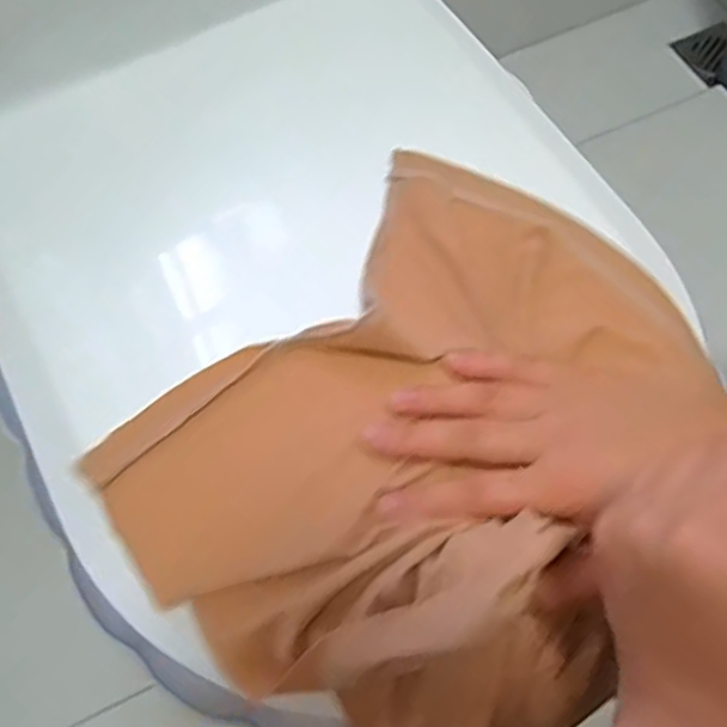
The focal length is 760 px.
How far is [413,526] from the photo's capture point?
1.056 feet

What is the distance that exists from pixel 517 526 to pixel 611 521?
0.068m

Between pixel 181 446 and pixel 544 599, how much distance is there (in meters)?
0.176

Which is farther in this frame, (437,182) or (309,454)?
(437,182)

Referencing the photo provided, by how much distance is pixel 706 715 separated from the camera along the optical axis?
216 mm

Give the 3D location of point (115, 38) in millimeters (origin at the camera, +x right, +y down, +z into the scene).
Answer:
(-191, -250, 606)

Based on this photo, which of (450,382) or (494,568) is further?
(450,382)

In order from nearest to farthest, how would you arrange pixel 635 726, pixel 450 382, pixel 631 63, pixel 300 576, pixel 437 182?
pixel 635 726
pixel 300 576
pixel 450 382
pixel 437 182
pixel 631 63

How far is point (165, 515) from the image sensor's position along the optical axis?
1.103 ft

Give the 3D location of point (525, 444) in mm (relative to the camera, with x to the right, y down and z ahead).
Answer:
(70, 35, 328)

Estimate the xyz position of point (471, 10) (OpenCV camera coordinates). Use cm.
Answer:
(19.2, -62.3, 136.8)

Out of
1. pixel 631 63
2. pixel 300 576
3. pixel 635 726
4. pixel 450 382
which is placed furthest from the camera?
pixel 631 63

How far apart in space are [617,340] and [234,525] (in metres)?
0.198

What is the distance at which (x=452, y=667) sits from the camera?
0.297 meters

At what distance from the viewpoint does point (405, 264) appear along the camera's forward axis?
39.3 centimetres

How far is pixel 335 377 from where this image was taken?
0.368 meters

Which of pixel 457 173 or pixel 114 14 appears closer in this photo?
pixel 457 173

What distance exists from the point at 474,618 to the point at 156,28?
532mm

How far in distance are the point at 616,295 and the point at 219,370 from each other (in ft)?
0.660

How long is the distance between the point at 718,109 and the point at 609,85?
0.219 meters

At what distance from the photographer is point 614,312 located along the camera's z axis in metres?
0.374

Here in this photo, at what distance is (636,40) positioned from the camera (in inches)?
46.72

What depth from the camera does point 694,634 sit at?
21.3 centimetres
